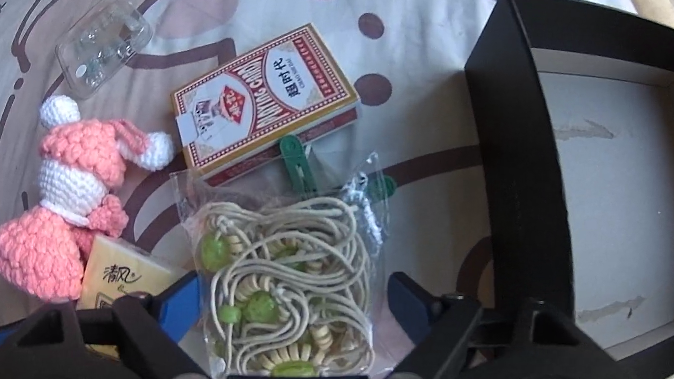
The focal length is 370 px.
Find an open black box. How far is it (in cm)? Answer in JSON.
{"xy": [514, 166], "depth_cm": 13.8}
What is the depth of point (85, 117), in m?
0.219
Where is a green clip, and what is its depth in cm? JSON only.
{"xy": [298, 161], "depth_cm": 16.5}
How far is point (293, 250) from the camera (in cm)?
13.5
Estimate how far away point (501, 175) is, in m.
0.152
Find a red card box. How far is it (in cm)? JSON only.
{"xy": [264, 98], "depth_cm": 17.5}
